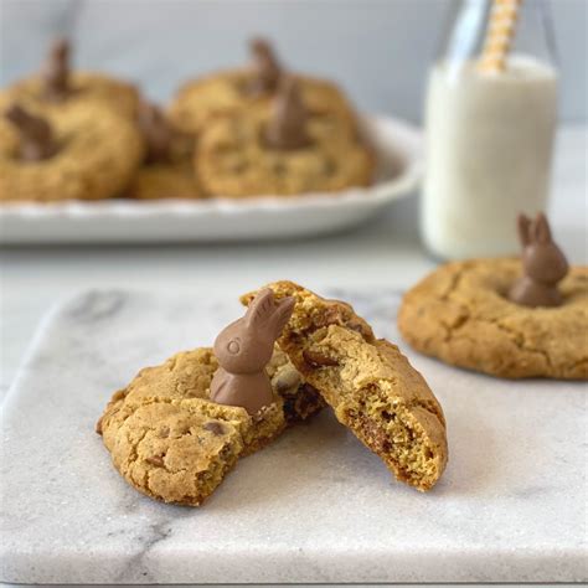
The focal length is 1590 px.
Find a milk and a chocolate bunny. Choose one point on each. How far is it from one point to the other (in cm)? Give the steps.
Milk: pixel (485, 155), depth: about 74.6 cm
Chocolate bunny: pixel (249, 354), depth: about 54.0 cm
Difference across the image: about 13.6 cm
Depth difference = 74.6 - 54.0 = 20.6 cm
Straight-line distance = sqrt(difference across the image^2 + depth difference^2) = sqrt(13.6^2 + 20.6^2) = 24.7 cm
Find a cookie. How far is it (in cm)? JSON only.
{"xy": [194, 426], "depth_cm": 53.2}
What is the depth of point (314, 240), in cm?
80.7
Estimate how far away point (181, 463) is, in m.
0.518
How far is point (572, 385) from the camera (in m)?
0.605
